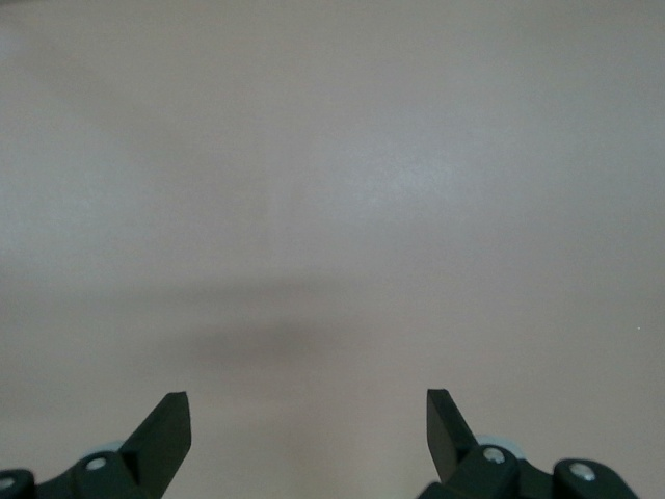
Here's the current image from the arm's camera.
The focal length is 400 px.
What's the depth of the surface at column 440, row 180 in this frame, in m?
Depth: 0.612 meters.

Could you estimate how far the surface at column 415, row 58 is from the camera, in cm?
Somewhere near 59.3 centimeters.

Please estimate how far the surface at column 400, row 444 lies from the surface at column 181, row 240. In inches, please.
Around 19.0 inches.

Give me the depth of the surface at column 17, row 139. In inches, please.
It's about 24.6 inches away.

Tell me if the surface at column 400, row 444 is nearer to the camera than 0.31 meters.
no

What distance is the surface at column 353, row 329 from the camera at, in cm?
The surface at column 353, row 329 sits about 63.7 centimeters away.

